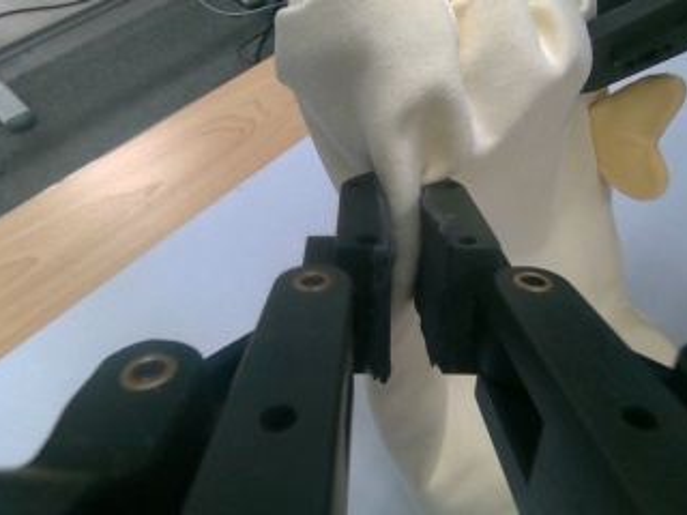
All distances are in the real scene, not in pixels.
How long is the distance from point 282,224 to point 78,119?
43.78 inches

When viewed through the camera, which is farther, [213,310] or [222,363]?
[213,310]

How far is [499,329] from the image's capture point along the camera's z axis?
7.5 centimetres

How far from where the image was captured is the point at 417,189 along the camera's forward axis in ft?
0.351

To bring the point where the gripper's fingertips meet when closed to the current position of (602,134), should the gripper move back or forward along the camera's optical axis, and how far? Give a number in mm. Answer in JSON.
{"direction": "forward", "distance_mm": 63}

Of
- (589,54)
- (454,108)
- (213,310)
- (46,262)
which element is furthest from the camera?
(46,262)

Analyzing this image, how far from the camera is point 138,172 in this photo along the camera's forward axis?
317 mm

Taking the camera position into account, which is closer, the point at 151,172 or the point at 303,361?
the point at 303,361

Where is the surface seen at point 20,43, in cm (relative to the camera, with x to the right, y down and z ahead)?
(-87.0, -57.7, 129.2)

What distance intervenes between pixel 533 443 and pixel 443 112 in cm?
6.9

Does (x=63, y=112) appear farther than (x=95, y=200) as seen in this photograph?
Yes

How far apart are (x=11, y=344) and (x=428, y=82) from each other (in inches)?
10.31

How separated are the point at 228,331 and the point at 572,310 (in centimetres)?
19.8

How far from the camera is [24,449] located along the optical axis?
21.0 cm

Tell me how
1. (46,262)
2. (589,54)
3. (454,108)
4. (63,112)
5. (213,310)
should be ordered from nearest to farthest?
(454,108)
(589,54)
(213,310)
(46,262)
(63,112)

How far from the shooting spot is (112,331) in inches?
9.42

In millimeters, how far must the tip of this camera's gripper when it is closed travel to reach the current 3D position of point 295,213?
178

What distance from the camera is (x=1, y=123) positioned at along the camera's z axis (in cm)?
109.4

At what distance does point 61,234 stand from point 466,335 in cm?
28.1

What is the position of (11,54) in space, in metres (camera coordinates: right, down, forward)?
(-0.875, -0.536, 1.265)

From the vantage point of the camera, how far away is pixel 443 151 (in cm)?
10.8

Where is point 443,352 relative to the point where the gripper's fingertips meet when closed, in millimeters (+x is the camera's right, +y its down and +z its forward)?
(10, 24, -15)

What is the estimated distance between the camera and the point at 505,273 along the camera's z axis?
0.260ft

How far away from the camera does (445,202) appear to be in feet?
0.328

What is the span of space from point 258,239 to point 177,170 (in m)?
0.093

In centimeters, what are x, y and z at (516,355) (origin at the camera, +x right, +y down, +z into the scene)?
(2.6, 1.5, 6.9)

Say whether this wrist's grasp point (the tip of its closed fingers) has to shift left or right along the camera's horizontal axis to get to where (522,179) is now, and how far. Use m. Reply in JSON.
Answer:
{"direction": "right", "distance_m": 0.043}
